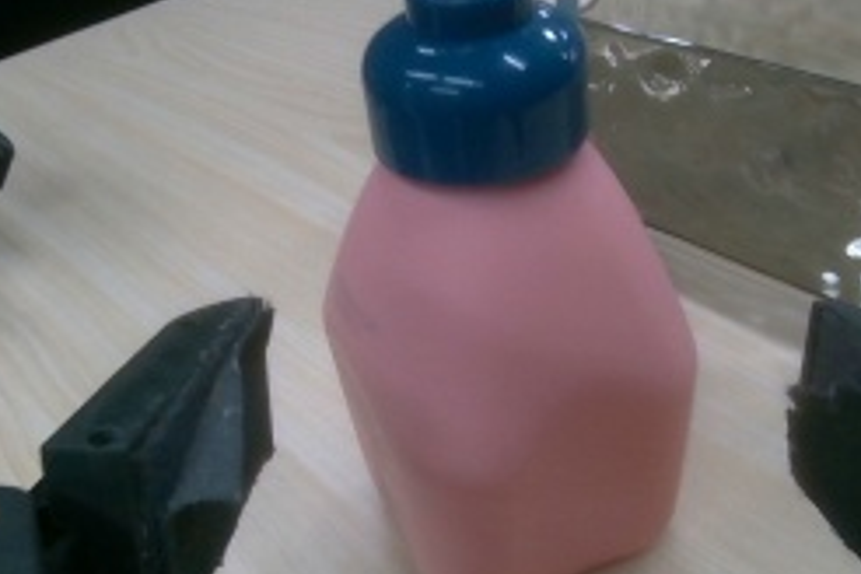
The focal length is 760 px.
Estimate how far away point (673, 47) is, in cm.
23.6
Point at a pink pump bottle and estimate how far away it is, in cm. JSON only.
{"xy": [509, 341], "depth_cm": 13.0}
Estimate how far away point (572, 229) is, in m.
0.127
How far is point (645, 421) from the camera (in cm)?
15.2
